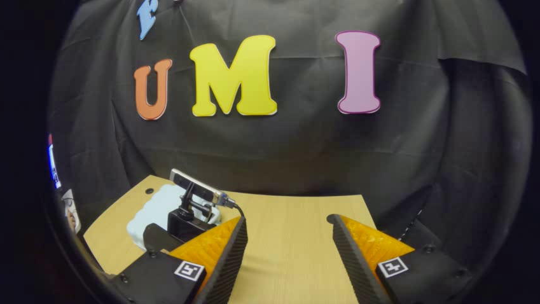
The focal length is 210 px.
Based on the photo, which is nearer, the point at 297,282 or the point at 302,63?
the point at 297,282

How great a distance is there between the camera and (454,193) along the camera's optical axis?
1.982ft

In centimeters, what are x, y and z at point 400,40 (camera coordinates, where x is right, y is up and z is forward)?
(46.5, 46.2, 54.8)

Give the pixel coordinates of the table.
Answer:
(289,228)

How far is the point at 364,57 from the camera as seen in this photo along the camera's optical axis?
0.60 metres

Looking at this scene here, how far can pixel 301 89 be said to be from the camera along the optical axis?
0.69 meters

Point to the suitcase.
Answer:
(149, 212)

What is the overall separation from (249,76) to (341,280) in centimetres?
79.7

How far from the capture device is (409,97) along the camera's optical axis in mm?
621

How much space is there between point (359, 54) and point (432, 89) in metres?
0.33

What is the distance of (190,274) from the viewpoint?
0.240 ft

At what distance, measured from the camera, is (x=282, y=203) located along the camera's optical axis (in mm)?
818

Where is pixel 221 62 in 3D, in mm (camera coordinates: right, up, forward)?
(-193, 385, 713)

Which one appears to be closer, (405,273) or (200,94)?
(405,273)

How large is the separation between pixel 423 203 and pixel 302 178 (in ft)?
2.01

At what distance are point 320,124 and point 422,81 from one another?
44.7 centimetres

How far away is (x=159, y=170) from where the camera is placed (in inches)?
39.13

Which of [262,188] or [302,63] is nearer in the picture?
[302,63]

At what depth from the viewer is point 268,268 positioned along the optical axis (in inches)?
19.98
